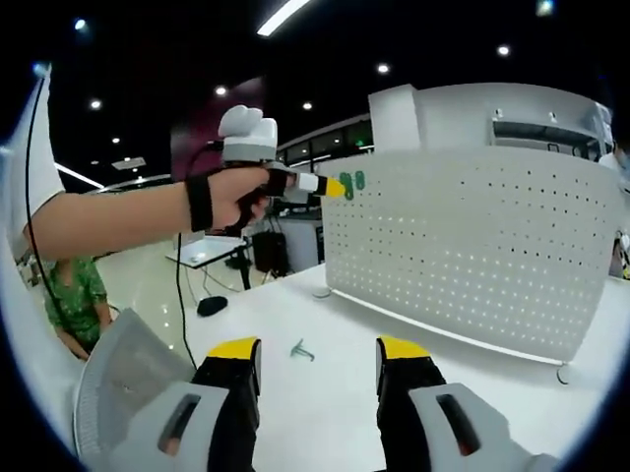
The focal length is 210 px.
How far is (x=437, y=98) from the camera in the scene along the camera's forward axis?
1.961m

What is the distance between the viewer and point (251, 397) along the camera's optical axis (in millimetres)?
67

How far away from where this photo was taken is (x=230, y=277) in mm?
2749

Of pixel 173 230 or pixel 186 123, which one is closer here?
pixel 173 230

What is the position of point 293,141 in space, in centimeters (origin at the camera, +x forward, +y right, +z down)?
(475.8, -61.5, -257.1)

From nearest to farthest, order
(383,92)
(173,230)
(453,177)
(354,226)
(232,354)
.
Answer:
(232,354), (173,230), (453,177), (354,226), (383,92)

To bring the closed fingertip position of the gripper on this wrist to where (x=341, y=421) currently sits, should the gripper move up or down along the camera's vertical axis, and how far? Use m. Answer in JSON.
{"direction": "down", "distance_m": 0.192}

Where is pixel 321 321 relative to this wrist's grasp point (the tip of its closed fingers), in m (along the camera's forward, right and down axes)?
(0.343, -0.004, 0.129)

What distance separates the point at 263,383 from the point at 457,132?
2.989 meters

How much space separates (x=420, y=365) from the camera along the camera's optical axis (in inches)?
2.74

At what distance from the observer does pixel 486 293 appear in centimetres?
27.8

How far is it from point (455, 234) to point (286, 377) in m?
0.388

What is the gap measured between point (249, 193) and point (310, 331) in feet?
1.081

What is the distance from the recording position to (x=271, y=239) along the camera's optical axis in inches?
107.42

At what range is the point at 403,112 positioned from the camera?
2.190 meters

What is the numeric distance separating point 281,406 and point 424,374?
280mm

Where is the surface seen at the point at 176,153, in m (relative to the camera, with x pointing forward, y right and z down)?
(0.775, -0.693, -0.439)

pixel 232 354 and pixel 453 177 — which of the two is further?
pixel 453 177

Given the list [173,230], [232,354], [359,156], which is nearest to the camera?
[232,354]

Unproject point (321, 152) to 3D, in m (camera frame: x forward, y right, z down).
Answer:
(4.395, 0.069, -2.047)

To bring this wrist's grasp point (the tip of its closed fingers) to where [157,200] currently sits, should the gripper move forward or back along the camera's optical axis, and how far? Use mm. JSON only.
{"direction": "forward", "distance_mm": 35}

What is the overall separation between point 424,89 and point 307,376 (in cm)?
332.1

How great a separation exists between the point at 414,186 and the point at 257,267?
2883 mm

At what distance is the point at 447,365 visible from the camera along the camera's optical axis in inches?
10.68

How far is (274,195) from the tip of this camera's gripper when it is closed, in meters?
0.187

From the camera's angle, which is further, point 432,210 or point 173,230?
point 432,210

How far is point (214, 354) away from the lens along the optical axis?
0.273ft
